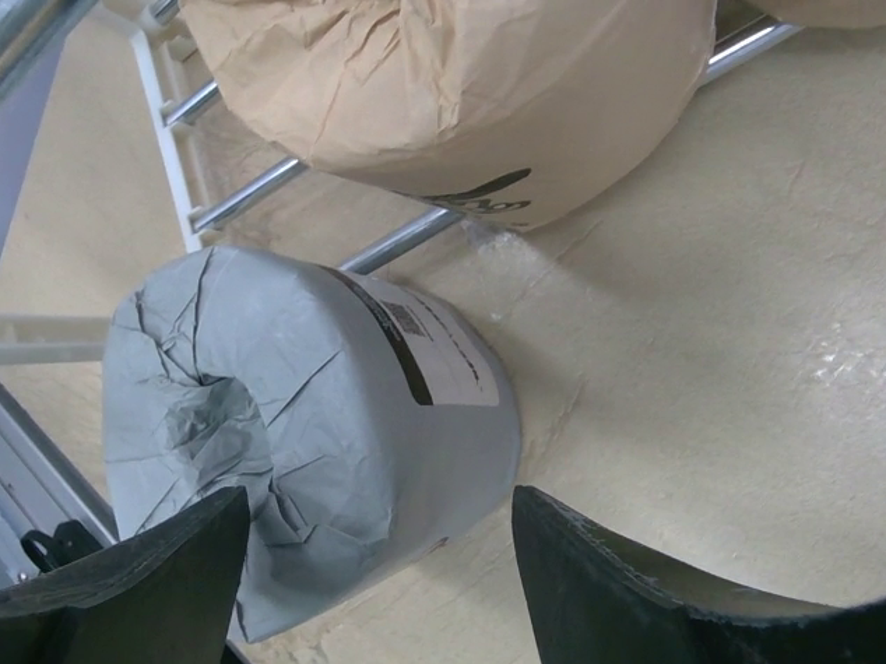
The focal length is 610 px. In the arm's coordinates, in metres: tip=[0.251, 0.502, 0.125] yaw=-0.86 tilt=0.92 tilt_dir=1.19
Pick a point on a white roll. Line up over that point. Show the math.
White roll: at (306, 385)
Where the gripper would land: (375, 492)
Error right in the picture ≈ -0.016 m
Error up in the picture ≈ 0.026 m
Picture right, in the arm's axes = (cos(yaw), sin(yaw)) = (cos(-0.86), sin(-0.86)) = (0.652, -0.758)
Picture up, in the arm's axes = (-sin(yaw), cos(yaw)) = (0.758, 0.652)
Move = error right × picture right + error up × picture up = -0.016 × (0.652, -0.758) + 0.026 × (0.758, 0.652) = (0.009, 0.029) m
Goal = tip + move = (0.251, 0.502) + (0.009, 0.029) = (0.260, 0.531) m
Length of the move = √(0.009² + 0.029²) = 0.030 m
Lined up before the move (within 0.02 m)? 0.030 ≥ 0.02, so no
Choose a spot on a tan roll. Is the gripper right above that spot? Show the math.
Tan roll: at (487, 105)
Where the gripper would land: (375, 492)
Error right in the picture ≈ 0.043 m
Error up in the picture ≈ 0.073 m
Picture right, in the arm's axes = (cos(yaw), sin(yaw)) = (cos(-0.86), sin(-0.86)) = (0.652, -0.758)
Picture up, in the arm's axes = (-sin(yaw), cos(yaw)) = (0.758, 0.652)
Move = error right × picture right + error up × picture up = 0.043 × (0.652, -0.758) + 0.073 × (0.758, 0.652) = (0.083, 0.015) m
Goal = tip + move = (0.251, 0.502) + (0.083, 0.015) = (0.334, 0.517) m
Length of the move = √(0.083² + 0.015²) = 0.084 m
Lined up (within 0.02 m)? 0.084 ≥ 0.02, so no
